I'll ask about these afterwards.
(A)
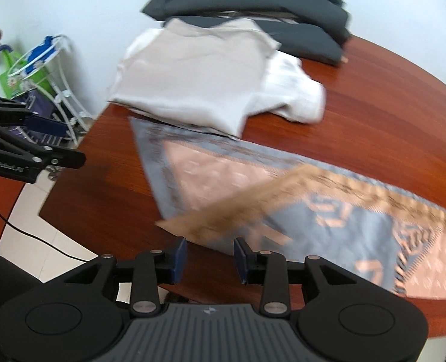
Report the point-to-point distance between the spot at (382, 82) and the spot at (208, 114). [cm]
39.7 cm.
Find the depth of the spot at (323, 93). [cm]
33.1 cm.
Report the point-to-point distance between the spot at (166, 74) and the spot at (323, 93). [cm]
25.2 cm.
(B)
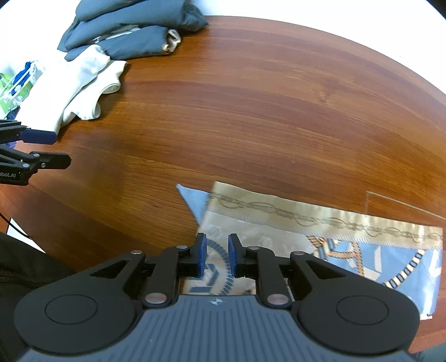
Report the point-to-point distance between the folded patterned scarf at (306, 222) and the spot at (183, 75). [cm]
32.5 cm.
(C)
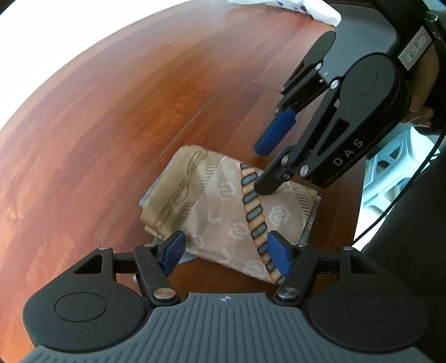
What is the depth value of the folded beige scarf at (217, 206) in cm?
18.4 cm.
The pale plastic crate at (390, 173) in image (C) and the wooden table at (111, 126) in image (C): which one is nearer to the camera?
The wooden table.
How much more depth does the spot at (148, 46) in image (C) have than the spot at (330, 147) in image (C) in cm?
26.8 cm.
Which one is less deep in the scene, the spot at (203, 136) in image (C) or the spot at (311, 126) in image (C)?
The spot at (311, 126) in image (C).
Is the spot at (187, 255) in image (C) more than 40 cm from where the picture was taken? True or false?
False.
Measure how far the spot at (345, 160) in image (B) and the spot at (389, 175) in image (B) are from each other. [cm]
8.3 cm.
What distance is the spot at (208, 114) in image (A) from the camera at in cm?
25.9 cm.
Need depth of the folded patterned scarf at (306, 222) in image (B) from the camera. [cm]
22.2 cm.
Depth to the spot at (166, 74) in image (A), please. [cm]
26.7 cm.
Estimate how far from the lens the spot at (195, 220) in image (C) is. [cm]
17.7 cm.
